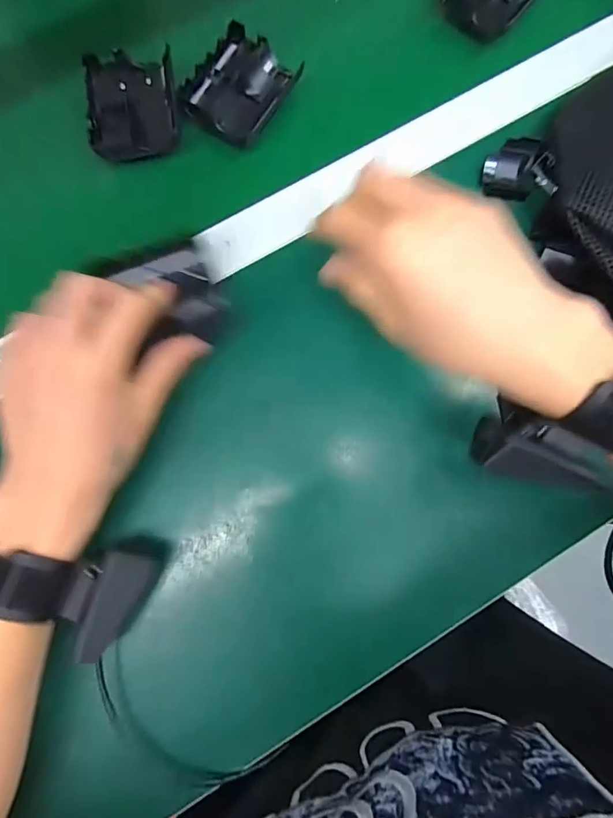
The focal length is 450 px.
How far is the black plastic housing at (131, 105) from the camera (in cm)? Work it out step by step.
Edge pixels: (119, 49), (119, 163)
Physical size ≈ 8.8 cm
Size in the image = 163 - 49 = 114 px
Depth = focal length · physical size / size in the image = 450 · 8.8 / 114 = 34.7 cm
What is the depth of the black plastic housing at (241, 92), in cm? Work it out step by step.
Edge pixels: (267, 40), (204, 129)
Physical size ≈ 8.6 cm
Size in the image = √((267 - 204)² + (129 - 40)²) = 109 px
Depth = focal length · physical size / size in the image = 450 · 8.6 / 109 = 35.5 cm
